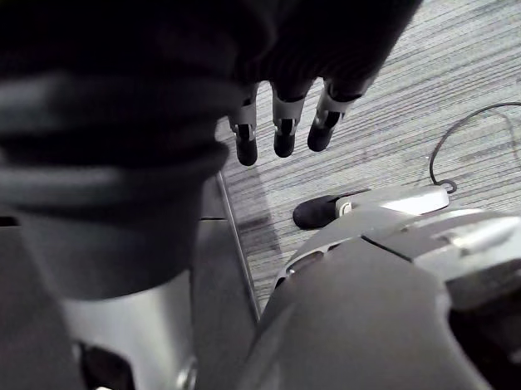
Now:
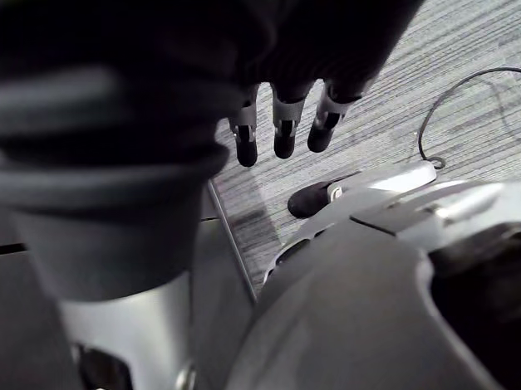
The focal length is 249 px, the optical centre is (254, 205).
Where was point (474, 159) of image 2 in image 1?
[483, 189]
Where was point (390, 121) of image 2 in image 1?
[403, 143]
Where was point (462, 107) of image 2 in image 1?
[475, 137]
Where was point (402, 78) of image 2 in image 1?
[419, 102]
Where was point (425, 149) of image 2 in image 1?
[436, 174]
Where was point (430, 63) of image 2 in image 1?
[447, 91]
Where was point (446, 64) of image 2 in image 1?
[463, 93]
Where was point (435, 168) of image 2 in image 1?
[448, 193]
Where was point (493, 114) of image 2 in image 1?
[505, 146]
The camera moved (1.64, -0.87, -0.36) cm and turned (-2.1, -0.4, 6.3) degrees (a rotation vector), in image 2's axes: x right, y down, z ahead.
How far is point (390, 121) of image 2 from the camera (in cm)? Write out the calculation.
In image 1: (403, 143)
Lens distortion: small
With the camera's turn undone = (403, 143) rotated by (2.1, 0.4, -6.3) degrees = (399, 117)
Shift in x = 399 - 390 = 9 px, too small to triangulate
Depth by eye ~ 55.1 cm
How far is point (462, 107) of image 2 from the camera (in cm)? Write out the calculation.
In image 1: (475, 137)
Lens distortion: small
With the camera's turn undone = (475, 137) rotated by (2.1, 0.4, -6.3) degrees = (471, 102)
Shift in x = 471 - 462 = 9 px, too small to triangulate
Depth by eye ~ 51.7 cm
